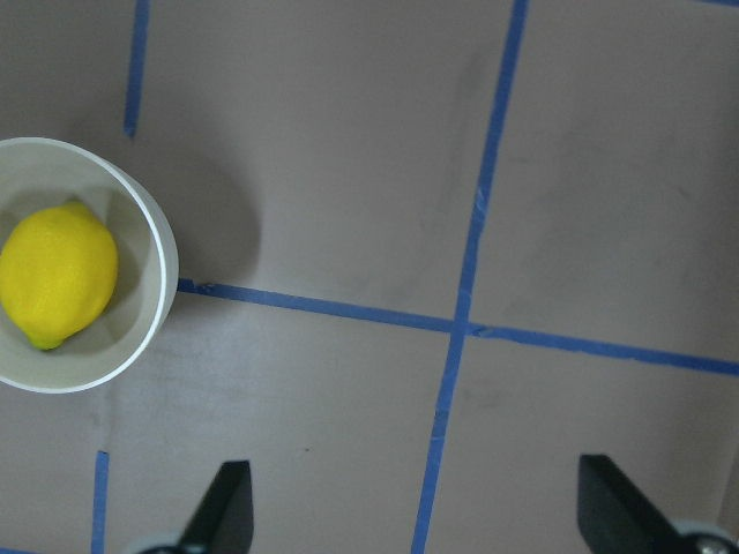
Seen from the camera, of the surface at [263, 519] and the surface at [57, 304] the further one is the surface at [263, 519].
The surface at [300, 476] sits 402 mm from the camera.
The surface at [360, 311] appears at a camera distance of 380 mm.
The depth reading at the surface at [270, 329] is 385 mm.
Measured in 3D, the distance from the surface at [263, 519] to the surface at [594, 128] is 368 mm.
